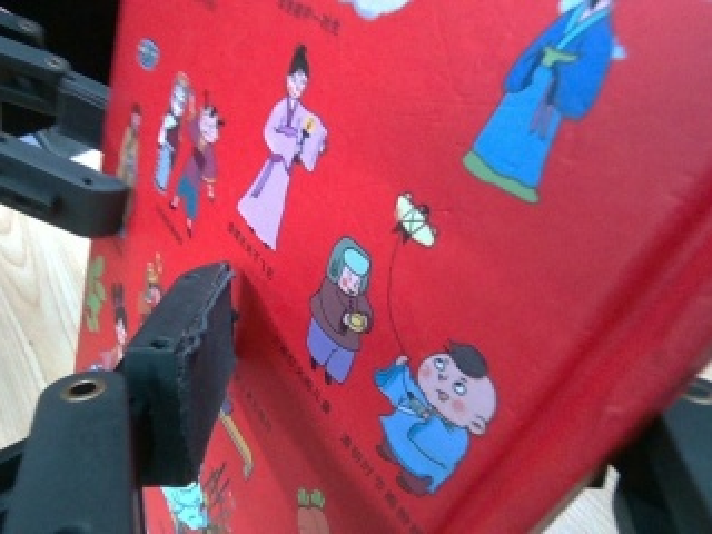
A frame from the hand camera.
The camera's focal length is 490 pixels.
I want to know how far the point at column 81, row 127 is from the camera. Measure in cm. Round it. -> roughly 17 cm
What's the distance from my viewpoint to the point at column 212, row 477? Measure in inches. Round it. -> roughly 5 in
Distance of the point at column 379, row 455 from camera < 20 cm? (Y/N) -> Y
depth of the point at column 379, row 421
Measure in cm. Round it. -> roughly 7 cm
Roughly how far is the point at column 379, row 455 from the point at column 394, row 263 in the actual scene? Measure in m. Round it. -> roughly 0.03 m
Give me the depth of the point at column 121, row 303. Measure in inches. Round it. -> roughly 6 in
